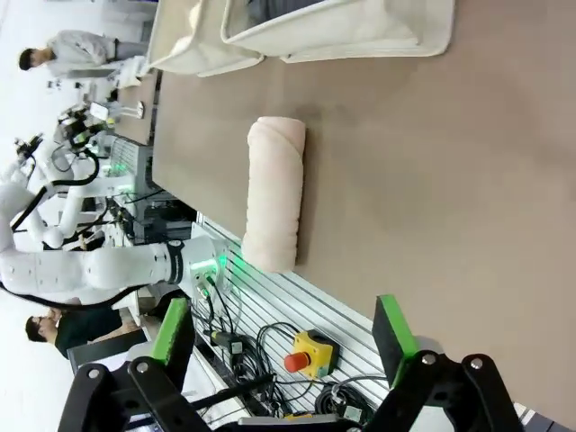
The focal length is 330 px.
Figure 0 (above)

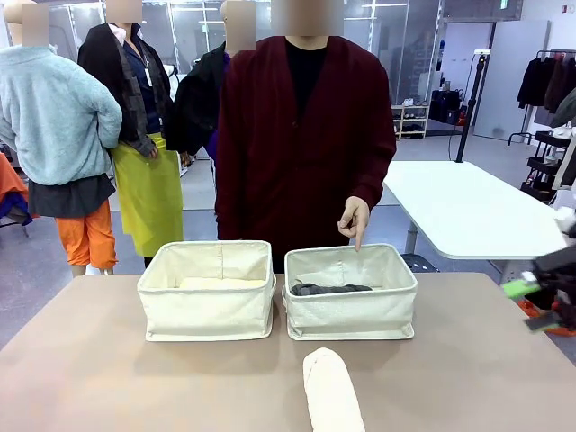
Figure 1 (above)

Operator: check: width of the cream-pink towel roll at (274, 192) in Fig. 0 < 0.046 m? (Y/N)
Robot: N
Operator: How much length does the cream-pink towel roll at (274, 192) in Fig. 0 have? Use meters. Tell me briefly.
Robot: 0.213 m end to end.
